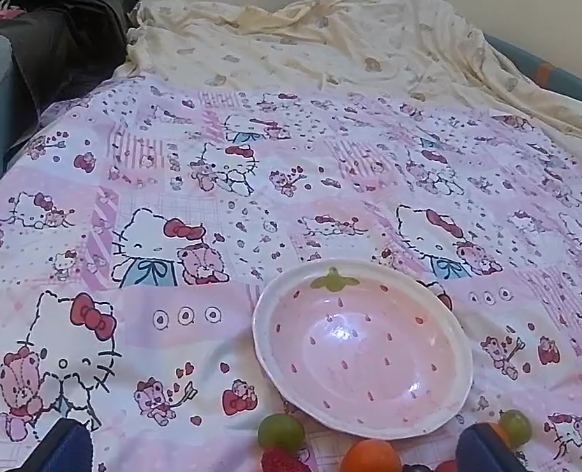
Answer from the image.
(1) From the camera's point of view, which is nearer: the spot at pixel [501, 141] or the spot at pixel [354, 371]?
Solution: It looks like the spot at pixel [354, 371] is nearer.
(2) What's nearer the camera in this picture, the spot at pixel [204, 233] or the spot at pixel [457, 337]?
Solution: The spot at pixel [457, 337].
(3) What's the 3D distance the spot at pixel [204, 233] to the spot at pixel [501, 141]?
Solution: Approximately 28.9 inches.
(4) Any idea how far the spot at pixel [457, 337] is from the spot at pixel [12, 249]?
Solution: They're about 16.9 inches apart.
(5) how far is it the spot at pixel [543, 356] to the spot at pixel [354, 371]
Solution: That's roughly 8.3 inches.
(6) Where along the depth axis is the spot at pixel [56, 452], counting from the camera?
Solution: The camera is 3.2 inches from the spot at pixel [56, 452].
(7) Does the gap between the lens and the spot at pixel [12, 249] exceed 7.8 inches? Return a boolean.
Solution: True
